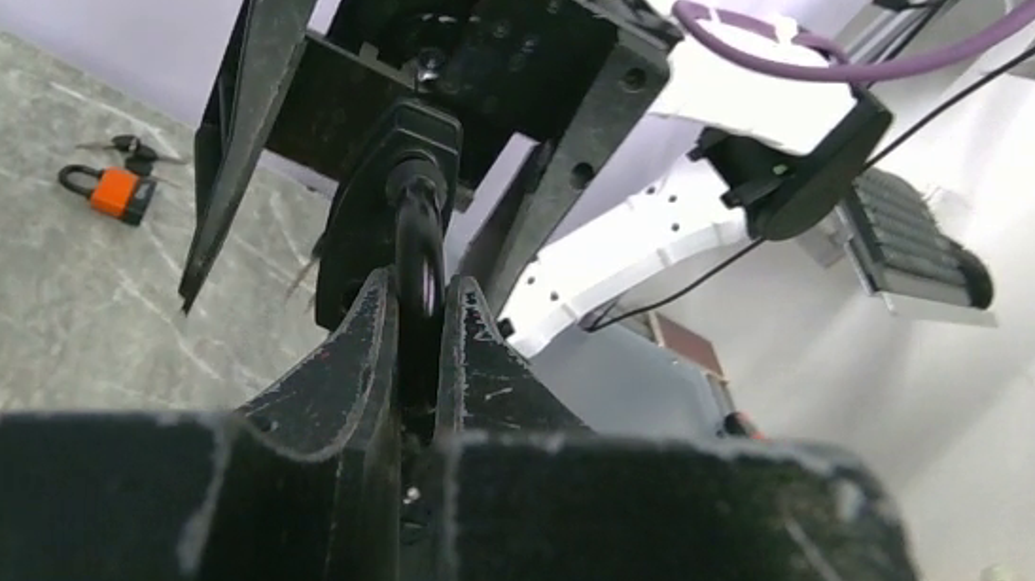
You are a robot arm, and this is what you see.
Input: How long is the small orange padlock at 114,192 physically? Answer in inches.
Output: about 3.0 inches
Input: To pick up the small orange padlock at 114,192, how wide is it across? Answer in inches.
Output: about 1.5 inches
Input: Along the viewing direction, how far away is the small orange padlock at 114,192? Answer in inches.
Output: about 23.6 inches
